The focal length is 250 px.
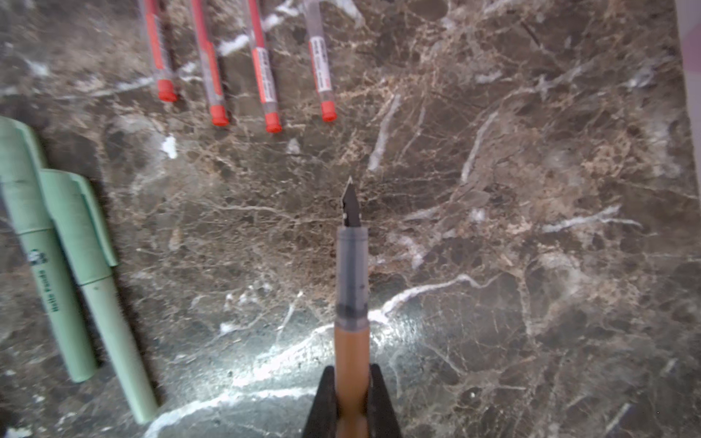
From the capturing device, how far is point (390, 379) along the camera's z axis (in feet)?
0.49

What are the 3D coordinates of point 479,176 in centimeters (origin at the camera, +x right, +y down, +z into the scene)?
(7.5, -2.3, 14.2)

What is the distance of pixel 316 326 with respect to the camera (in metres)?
0.14

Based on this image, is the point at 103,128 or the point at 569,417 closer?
the point at 103,128

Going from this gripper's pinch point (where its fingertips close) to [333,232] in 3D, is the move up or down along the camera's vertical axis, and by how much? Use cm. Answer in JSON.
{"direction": "up", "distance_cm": 4.3}

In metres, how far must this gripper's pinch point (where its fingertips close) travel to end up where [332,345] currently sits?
0.06

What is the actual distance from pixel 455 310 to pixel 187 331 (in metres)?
0.16

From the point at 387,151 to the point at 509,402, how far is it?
16.3 cm

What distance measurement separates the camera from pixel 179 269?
140 mm

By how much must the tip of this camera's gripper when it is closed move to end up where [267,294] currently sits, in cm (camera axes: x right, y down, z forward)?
(-4.6, -0.9, 4.9)

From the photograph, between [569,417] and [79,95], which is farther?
[569,417]

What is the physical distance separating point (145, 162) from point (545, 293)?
0.24 m

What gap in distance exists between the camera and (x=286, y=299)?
144mm

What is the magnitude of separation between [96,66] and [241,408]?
0.20 meters

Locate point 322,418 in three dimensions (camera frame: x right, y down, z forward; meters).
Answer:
(-0.007, 0.051, 0.067)

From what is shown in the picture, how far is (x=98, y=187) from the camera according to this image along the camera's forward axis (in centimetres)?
13.6

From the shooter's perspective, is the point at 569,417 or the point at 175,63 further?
the point at 569,417

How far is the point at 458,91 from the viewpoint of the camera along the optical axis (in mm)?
138

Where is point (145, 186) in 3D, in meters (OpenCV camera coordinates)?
(-0.113, -0.017, 0.137)

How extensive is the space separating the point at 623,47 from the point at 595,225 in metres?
0.10

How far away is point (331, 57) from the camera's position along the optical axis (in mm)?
134

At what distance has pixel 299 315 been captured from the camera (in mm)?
144

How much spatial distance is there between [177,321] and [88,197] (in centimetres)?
7.8

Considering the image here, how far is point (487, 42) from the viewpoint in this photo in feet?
0.45

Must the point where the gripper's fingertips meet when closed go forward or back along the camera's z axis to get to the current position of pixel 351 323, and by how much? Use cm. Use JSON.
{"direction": "back", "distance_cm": 1.9}
